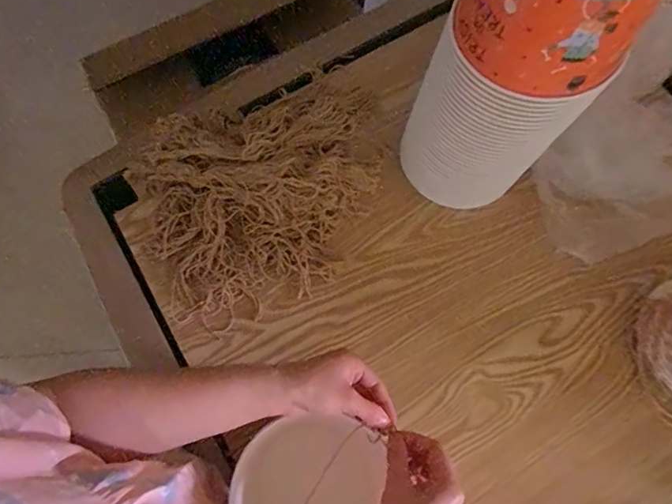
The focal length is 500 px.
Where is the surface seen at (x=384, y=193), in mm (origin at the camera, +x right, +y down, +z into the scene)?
(64, -82, 697)

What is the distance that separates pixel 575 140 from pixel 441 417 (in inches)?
15.12

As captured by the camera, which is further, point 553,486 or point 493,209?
point 493,209

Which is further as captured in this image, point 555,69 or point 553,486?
point 553,486

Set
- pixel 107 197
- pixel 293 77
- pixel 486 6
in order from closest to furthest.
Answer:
1. pixel 486 6
2. pixel 107 197
3. pixel 293 77

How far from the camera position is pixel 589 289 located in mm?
683

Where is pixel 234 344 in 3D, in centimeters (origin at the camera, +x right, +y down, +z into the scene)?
(-13.2, 11.8, 63.7)

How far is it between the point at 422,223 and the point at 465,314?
131 mm

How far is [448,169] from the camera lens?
65.7 cm

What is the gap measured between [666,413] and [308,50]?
673 millimetres

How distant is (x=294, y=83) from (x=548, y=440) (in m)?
0.58

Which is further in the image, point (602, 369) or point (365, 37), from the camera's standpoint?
point (365, 37)

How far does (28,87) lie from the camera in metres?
0.39

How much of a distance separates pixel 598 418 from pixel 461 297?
0.663 feet

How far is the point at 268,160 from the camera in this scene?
0.64 meters

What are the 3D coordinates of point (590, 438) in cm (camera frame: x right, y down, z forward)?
(29.0, 21.4, 63.4)

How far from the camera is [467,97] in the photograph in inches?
23.28

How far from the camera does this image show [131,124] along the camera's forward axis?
2.248 ft

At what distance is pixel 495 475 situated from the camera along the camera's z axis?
0.61 metres

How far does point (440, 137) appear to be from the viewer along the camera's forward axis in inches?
25.01

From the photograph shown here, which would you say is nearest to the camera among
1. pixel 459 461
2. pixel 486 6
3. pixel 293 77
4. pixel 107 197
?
pixel 486 6

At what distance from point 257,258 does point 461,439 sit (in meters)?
0.33

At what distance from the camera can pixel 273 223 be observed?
64.3cm
